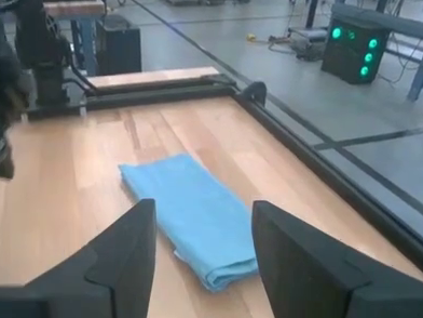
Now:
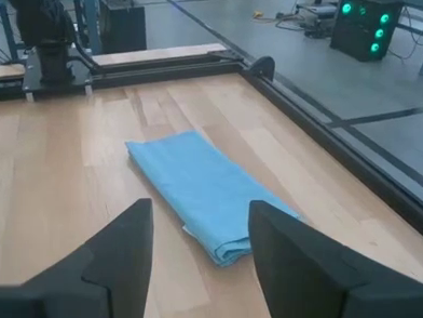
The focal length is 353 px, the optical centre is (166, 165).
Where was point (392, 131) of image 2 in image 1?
[382, 153]
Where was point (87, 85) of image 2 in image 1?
[82, 107]
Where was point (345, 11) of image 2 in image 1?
[335, 36]
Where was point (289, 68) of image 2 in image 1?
[282, 89]
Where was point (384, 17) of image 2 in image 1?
[373, 42]
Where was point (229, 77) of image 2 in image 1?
[222, 100]
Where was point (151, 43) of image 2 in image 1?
[146, 65]
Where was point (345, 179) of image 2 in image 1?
[335, 203]
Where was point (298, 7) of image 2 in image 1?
[290, 30]
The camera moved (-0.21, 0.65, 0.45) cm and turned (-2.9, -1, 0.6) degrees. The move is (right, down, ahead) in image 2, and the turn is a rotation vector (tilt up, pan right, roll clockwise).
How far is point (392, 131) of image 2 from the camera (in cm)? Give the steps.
Match in image 1: (382, 153)
Lens distortion: small
Without the rotation = (382, 153) rotated by (2.9, 1, -0.6) degrees = (391, 133)
Disparity in y = 133 − 131 = 2 px, too small to triangulate
Depth ≈ 207.1 cm
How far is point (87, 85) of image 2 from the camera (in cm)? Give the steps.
Match in image 1: (82, 107)
Lens distortion: small
Without the rotation = (82, 107) rotated by (2.9, 1, -0.6) degrees = (87, 90)
Disparity in y = 90 − 85 = 5 px, too small to triangulate
Depth ≈ 65.2 cm
